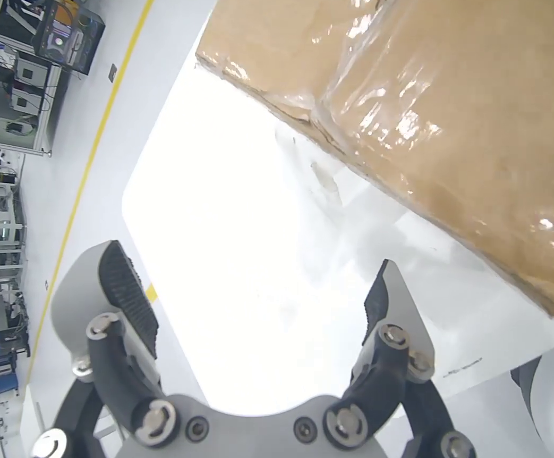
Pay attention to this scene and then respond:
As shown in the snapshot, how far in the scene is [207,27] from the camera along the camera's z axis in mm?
169

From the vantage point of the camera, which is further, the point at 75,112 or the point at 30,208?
the point at 30,208

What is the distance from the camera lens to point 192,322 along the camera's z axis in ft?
1.358

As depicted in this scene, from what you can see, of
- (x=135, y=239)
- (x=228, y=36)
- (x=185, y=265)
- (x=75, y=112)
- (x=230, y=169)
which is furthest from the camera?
(x=75, y=112)

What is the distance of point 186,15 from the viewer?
4.601 feet

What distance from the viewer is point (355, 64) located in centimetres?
10.0

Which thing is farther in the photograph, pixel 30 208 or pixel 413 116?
pixel 30 208

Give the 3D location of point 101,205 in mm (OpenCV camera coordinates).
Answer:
(-1422, -202, 1931)

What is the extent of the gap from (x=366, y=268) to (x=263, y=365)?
0.193 metres

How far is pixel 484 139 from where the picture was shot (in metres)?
0.085

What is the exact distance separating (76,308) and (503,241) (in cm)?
13.8

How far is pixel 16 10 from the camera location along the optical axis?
68.94 inches

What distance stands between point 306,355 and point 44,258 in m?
3.941

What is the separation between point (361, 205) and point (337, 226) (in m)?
0.033

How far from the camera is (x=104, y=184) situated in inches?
75.30

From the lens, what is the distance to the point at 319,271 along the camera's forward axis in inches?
11.70

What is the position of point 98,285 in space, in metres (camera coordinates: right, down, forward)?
(-0.058, 0.018, 0.076)

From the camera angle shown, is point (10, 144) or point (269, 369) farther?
point (10, 144)

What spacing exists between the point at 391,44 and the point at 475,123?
4.0 centimetres

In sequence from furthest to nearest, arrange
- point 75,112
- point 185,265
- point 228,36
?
point 75,112 → point 185,265 → point 228,36

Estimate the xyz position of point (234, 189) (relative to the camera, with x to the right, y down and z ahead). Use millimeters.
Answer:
(-62, -57, 370)

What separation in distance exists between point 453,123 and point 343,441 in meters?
0.099

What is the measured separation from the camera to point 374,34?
0.320 ft
